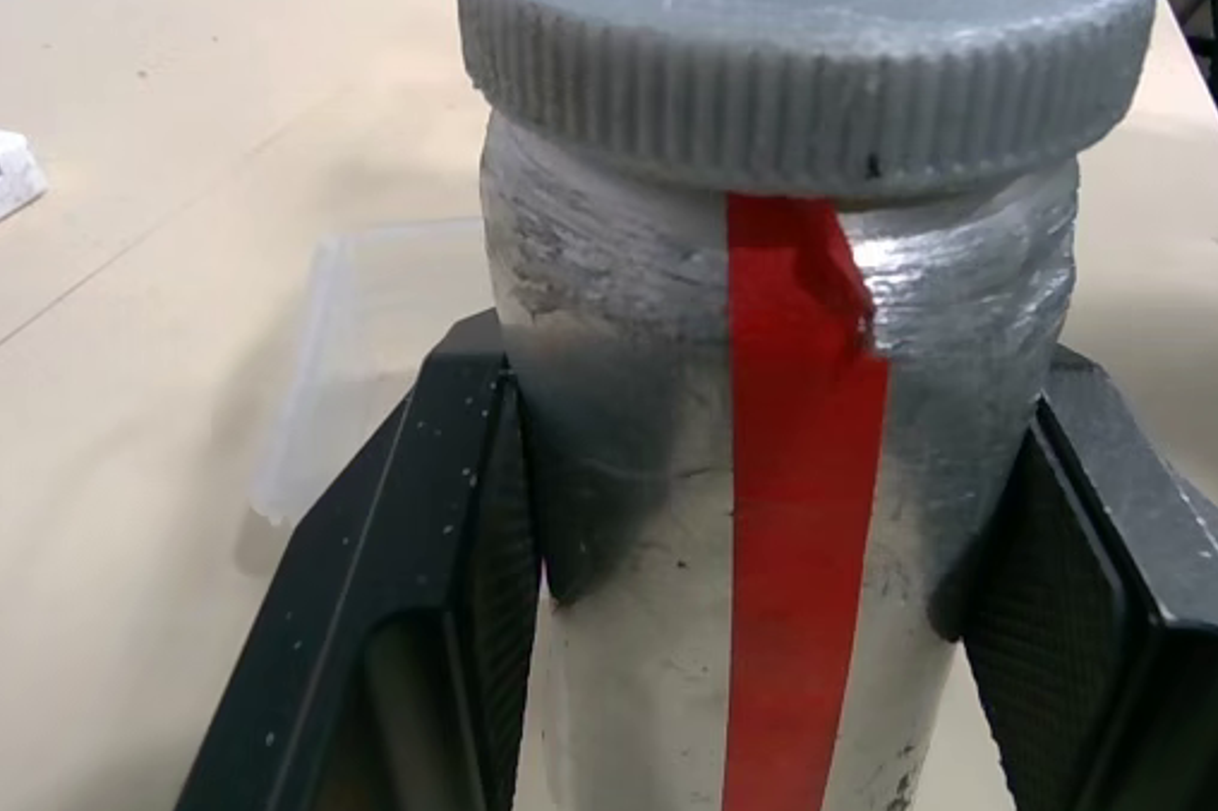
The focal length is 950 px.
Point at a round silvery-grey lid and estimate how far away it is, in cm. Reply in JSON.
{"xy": [715, 20], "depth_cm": 5.4}
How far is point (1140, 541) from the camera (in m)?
0.06
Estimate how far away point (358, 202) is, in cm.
36.2
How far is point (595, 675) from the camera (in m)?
0.08
